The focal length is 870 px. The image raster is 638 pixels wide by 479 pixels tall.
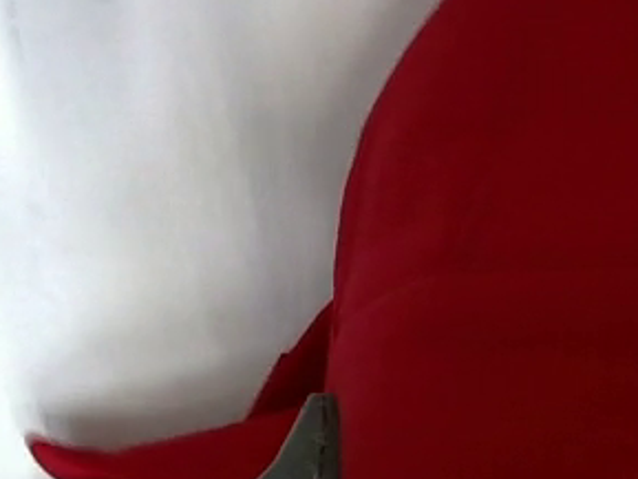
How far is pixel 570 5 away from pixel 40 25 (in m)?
0.12

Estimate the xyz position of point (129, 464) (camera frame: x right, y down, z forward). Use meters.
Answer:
(-0.050, 0.058, 0.225)

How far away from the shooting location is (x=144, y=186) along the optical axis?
0.22 m

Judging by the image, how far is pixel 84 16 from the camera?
0.21 meters

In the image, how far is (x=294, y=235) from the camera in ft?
0.69

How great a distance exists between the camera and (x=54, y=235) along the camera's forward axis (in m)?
0.22

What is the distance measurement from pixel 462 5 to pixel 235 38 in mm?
55

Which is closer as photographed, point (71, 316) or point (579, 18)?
point (579, 18)

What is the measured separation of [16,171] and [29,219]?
0.041 feet

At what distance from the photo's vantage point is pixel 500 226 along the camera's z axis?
0.507 feet

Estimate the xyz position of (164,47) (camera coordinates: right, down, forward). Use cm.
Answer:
(-3.6, -4.5, 20.7)

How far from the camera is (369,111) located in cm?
20.1

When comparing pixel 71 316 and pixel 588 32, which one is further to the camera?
pixel 71 316

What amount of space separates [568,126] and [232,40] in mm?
81

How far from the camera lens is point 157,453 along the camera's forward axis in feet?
0.73

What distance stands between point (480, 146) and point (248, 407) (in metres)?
0.10

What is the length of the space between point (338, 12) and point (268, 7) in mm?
16

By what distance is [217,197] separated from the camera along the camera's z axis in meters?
0.21

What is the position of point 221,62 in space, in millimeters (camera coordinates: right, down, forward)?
(-22, -41, 206)

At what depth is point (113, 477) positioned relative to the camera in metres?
0.23
